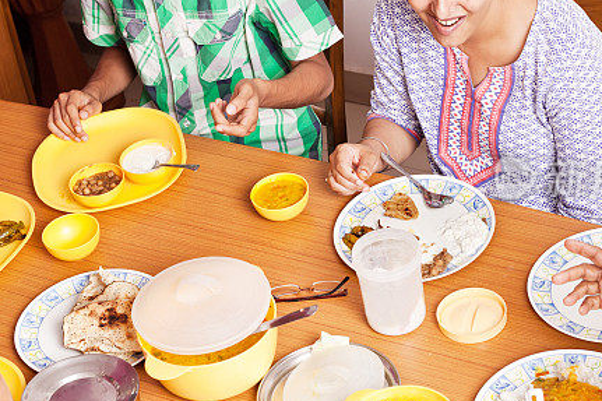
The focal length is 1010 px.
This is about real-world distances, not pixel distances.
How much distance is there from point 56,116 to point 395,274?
1.02m

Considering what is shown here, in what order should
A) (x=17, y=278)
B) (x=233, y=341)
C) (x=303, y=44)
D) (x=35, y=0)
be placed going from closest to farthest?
1. (x=233, y=341)
2. (x=17, y=278)
3. (x=303, y=44)
4. (x=35, y=0)

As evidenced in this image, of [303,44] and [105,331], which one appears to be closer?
[105,331]

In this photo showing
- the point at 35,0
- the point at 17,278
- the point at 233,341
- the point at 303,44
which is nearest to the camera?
the point at 233,341

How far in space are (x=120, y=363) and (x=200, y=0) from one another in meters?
1.05

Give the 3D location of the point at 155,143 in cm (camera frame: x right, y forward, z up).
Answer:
(-32, 220, 13)

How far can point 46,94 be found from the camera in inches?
155

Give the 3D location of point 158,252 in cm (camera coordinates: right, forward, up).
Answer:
(-28, 194, -10)

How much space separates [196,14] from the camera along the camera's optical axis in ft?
7.93

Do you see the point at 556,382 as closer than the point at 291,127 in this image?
Yes

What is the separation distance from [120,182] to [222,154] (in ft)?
0.76

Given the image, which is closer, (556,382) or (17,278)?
(556,382)

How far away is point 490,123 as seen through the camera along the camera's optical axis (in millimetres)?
2220

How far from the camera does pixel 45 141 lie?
226 cm

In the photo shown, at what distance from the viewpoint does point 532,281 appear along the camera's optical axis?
1728mm

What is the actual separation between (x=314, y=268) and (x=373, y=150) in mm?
413

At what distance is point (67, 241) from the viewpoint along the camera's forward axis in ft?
6.52

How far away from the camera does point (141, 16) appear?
2.47 m

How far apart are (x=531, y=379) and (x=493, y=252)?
0.31m

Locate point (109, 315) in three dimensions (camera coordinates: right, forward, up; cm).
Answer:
(-34, 176, -20)

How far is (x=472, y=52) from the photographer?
85.0 inches

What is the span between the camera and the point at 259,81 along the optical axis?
228cm

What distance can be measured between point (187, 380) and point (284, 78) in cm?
99
